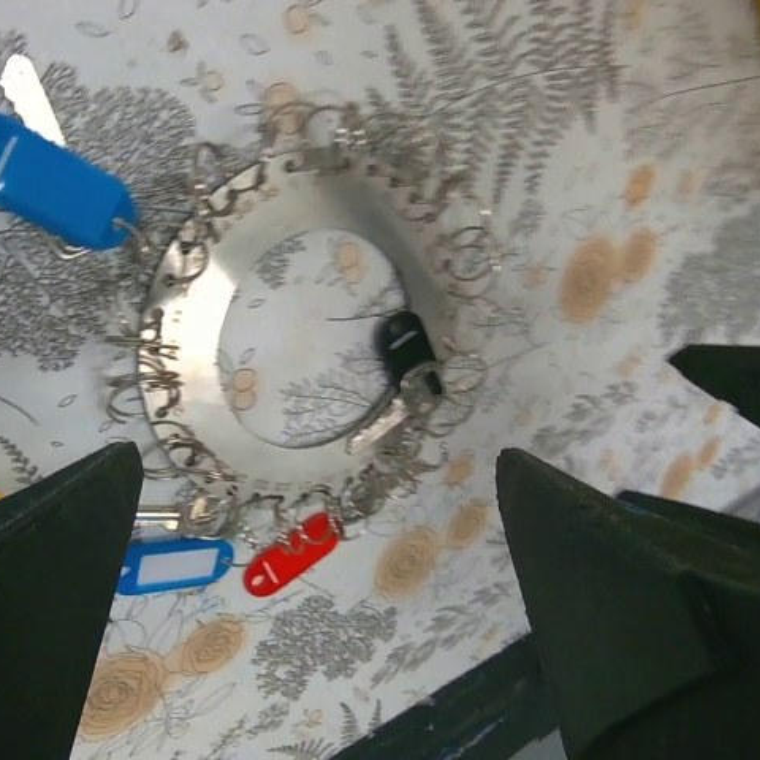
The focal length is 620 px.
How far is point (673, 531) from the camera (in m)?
0.093
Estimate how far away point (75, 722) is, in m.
0.113
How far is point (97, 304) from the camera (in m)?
0.190
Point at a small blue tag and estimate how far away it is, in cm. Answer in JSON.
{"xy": [5, 162], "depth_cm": 16.0}
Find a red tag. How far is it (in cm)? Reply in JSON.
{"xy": [279, 562], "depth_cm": 26.4}
